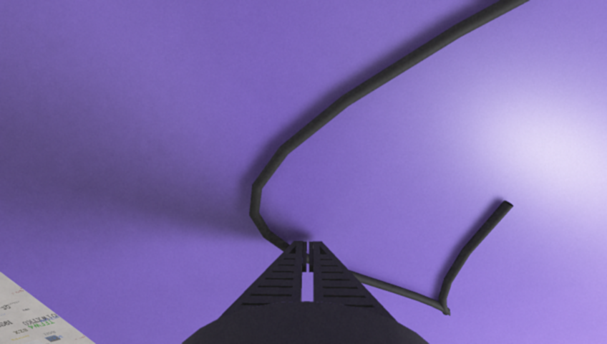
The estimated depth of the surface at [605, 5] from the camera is 10.3 cm.
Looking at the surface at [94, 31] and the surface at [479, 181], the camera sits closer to the surface at [94, 31].
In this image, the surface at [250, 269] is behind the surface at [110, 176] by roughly 3.7 cm.
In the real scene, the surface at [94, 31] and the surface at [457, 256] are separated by 20.0 cm, point to point.
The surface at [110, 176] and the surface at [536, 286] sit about 25.9 cm from each other.
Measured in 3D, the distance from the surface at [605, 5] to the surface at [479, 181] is 7.8 cm.
